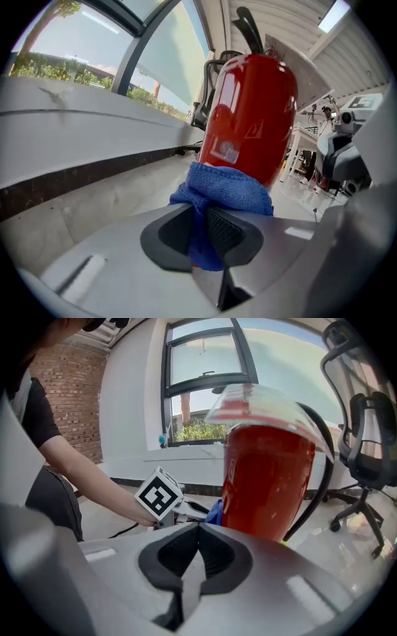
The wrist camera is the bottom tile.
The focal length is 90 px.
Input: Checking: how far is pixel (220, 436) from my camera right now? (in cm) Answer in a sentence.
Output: Pixel (220, 436) appears at a camera distance of 90 cm.
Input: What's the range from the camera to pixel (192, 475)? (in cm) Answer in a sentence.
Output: Looking through the camera, pixel (192, 475) is about 71 cm away.
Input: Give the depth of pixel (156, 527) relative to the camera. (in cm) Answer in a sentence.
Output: The estimated depth of pixel (156, 527) from the camera is 19 cm.
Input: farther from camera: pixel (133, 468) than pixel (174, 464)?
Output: Yep
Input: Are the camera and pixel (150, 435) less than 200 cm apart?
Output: Yep
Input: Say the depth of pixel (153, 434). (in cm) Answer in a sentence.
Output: The camera depth at pixel (153, 434) is 82 cm.
